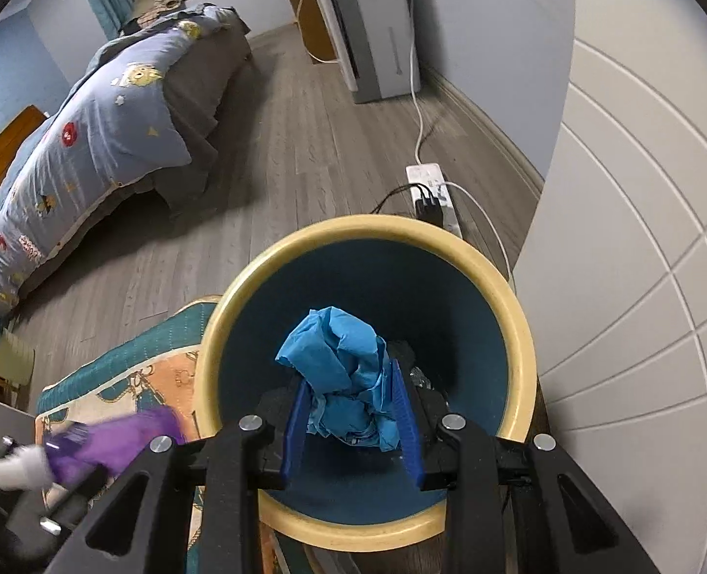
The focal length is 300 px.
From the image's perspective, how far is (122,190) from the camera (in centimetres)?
66.6

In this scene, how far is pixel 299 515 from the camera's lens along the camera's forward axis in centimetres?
15.7

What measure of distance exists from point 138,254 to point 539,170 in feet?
3.56

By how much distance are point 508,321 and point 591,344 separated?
148 millimetres

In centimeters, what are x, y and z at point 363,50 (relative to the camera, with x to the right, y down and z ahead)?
(3.0, -71.9, 70.6)

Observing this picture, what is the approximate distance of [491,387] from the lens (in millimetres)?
212

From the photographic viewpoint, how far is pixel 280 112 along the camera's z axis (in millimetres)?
977

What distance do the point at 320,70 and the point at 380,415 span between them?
4.958 ft

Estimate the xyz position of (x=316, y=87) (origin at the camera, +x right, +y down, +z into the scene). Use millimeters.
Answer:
(-149, -821, 1034)

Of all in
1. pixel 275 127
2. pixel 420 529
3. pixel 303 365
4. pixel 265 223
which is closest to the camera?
pixel 303 365

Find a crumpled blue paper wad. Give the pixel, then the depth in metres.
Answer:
[341, 356], 0.110 metres

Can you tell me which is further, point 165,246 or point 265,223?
point 165,246

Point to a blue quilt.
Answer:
(102, 134)

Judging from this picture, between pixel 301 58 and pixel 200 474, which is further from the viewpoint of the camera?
pixel 301 58

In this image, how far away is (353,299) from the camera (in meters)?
0.32

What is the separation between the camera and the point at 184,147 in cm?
60.9

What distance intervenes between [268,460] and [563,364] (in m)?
0.37

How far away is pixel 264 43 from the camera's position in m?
1.97

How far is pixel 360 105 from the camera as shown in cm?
87.2
